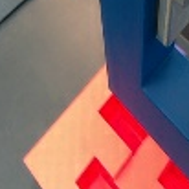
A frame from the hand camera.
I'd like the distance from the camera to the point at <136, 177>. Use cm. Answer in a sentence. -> The estimated depth of the point at <136, 177> from the camera is 35.5 cm.
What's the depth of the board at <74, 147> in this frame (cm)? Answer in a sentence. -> The camera is separated from the board at <74, 147> by 37.1 cm.
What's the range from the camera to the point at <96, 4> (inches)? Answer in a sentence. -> The range from the camera to the point at <96, 4> is 20.8 in.
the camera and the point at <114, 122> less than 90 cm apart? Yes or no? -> yes
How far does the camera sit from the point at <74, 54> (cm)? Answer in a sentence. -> The point at <74, 54> has a depth from the camera of 49.1 cm.
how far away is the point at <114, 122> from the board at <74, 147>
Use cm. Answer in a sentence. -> As the crow flies, the board at <74, 147> to the point at <114, 122> is 6.7 cm.
